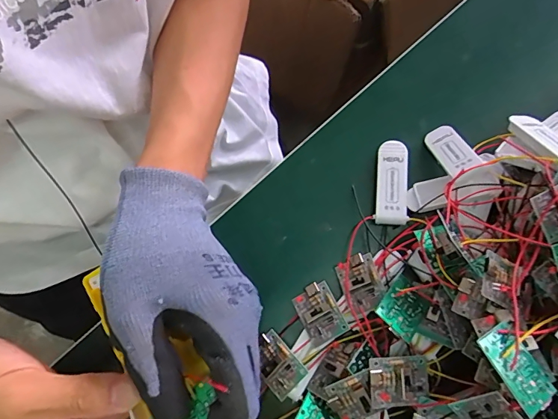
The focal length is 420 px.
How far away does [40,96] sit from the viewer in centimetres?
24.6

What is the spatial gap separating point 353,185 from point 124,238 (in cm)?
15.5

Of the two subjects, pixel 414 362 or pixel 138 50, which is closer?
pixel 414 362

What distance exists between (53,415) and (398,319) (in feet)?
0.611

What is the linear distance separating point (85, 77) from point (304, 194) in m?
0.163

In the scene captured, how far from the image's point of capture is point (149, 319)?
0.204m

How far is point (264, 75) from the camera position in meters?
0.498

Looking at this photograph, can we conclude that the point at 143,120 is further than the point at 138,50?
Yes

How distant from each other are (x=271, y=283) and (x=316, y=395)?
0.246 feet

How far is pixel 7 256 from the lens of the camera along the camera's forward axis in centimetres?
38.6

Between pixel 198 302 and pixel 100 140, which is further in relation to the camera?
pixel 100 140

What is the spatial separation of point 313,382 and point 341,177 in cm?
13.6

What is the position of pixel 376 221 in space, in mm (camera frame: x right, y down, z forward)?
(65, 8, 277)

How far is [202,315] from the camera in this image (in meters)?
0.206

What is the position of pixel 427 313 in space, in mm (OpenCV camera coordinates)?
(87, 61, 246)

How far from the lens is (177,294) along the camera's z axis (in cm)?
20.8

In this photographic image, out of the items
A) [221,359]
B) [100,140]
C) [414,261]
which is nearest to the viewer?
[221,359]

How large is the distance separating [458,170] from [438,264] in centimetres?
5.8

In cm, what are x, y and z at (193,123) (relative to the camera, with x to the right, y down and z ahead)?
(-5.6, -5.6, 27.4)

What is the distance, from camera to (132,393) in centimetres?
21.2

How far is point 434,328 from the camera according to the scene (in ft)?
0.810

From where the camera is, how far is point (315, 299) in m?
0.269

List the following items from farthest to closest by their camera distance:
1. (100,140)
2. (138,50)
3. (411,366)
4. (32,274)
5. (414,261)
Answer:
1. (32,274)
2. (100,140)
3. (138,50)
4. (414,261)
5. (411,366)
